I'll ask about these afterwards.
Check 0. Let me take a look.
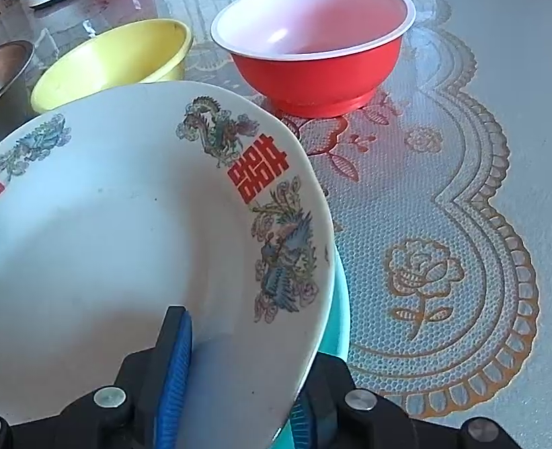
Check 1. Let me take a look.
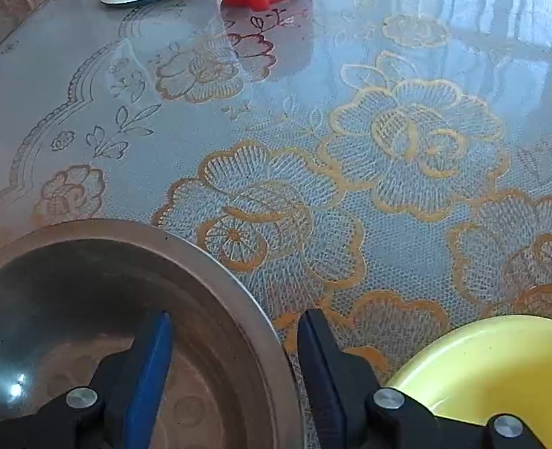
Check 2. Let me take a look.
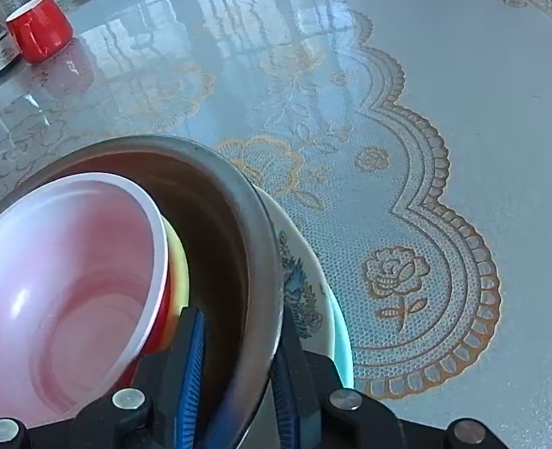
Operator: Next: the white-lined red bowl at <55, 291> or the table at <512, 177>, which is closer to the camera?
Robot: the white-lined red bowl
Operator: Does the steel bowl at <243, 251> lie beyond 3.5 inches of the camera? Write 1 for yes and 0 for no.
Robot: 1
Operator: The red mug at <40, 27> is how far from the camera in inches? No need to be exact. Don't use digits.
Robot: nineteen inches
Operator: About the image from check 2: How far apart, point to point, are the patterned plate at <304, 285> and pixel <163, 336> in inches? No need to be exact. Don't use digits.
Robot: two inches
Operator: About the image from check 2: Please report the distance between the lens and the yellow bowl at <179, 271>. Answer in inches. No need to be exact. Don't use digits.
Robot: five inches
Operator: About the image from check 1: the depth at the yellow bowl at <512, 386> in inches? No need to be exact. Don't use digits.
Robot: five inches
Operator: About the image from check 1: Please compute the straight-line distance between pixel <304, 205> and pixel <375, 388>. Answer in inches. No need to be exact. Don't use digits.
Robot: five inches
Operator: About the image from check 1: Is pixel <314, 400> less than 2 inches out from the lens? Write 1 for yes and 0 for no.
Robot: 0
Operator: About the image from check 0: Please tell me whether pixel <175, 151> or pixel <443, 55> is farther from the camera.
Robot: pixel <443, 55>
